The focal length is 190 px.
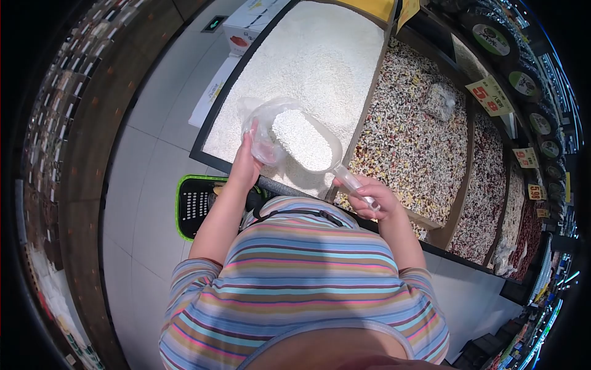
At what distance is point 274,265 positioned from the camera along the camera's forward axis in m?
0.227

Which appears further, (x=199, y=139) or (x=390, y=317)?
(x=199, y=139)

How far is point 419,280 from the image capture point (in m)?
0.272

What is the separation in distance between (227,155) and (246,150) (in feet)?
0.501

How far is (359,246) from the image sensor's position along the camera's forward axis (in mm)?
264

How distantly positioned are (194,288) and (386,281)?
0.252 m

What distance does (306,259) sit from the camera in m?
0.238

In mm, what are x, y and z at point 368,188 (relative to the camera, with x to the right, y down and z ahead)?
(128, -5, 334)

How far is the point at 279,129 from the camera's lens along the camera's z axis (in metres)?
0.384

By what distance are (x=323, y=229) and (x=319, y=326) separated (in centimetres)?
15.6

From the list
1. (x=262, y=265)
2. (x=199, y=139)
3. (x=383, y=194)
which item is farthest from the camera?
(x=199, y=139)

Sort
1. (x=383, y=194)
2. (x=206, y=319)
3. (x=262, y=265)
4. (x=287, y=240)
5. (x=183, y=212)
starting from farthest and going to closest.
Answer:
(x=183, y=212)
(x=383, y=194)
(x=287, y=240)
(x=262, y=265)
(x=206, y=319)

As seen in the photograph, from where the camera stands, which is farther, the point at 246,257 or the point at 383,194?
the point at 383,194

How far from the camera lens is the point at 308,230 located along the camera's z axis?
0.275 meters

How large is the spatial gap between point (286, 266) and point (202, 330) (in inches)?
5.19

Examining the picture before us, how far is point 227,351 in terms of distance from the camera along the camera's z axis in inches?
4.88

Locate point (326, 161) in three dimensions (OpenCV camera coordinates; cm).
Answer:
(6.0, -6.5, 40.5)

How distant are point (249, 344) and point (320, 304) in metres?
0.086

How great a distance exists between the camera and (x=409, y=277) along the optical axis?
290 millimetres

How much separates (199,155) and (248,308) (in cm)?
43.3

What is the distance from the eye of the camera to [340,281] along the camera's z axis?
0.685 ft

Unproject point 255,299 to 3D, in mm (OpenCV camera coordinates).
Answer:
(-47, 117, 178)
